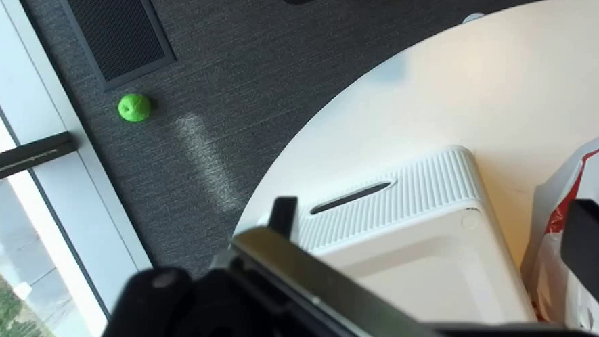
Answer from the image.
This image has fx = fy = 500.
Find the depth of the round white table near x=514, y=68. [cm] Roughly is fine. Number only.
55
Compute the depth of the white box near x=405, y=210 in camera coordinates. [cm] Roughly is fine. Number only.
48
I need to know if pixel x=585, y=130 is closer than 100 cm to the camera. Reply YES or NO.
YES
From the viewpoint of this shot, is pixel x=116, y=41 under 400 cm away? Reply YES or NO.
YES
Tell me how far into the scene pixel x=3, y=182 sits, measured from the camera. [cm] Roughly is fine. Number only.
165
How far does the white box near x=405, y=210 sit from the round white table near x=514, y=68? [cm] Roughly is fine. Number only.
22
